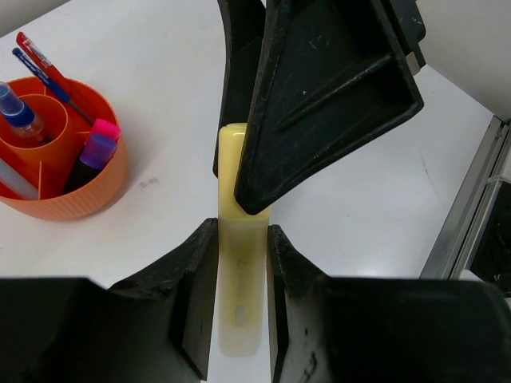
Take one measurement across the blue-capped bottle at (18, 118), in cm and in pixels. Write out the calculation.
True span ≈ 2.6 cm
Edge pixels: (10, 127), (29, 107)
Span in pixels = √((29 − 10)² + (127 − 107)²) = 28 px
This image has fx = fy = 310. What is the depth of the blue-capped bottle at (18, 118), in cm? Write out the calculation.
Distance = focal length × true span ÷ span in pixels = 310 × 2.6 ÷ 28 = 28.8 cm
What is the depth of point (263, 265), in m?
0.152
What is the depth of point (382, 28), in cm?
10.5
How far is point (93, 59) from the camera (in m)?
0.471
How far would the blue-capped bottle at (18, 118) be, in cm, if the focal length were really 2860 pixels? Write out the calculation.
Distance = focal length × true span ÷ span in pixels = 2860 × 2.6 ÷ 28 = 265.6 cm
